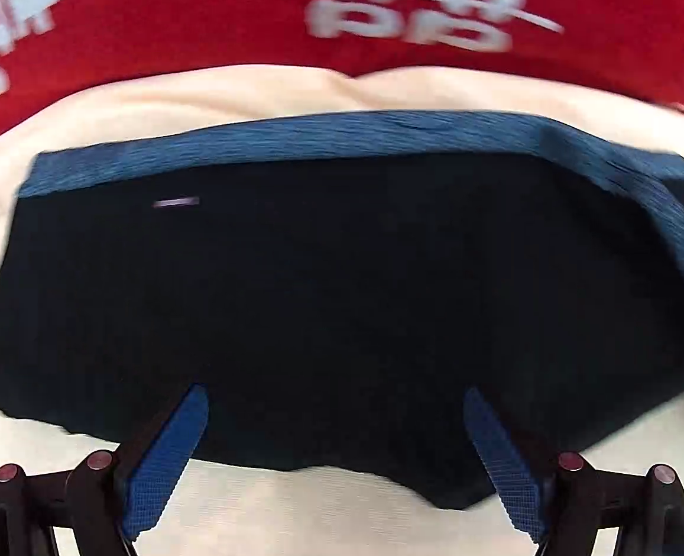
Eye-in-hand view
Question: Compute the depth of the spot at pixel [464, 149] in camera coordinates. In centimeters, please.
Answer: Approx. 19.5 cm.

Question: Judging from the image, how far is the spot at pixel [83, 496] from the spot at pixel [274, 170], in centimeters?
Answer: Approx. 17.7 cm.

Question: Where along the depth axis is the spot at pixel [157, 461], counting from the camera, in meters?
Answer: Approx. 0.073 m.

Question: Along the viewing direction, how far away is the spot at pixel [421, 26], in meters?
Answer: Approx. 0.192 m.

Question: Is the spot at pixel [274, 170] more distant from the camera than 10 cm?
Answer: Yes.

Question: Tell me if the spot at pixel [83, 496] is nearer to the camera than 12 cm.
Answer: Yes.

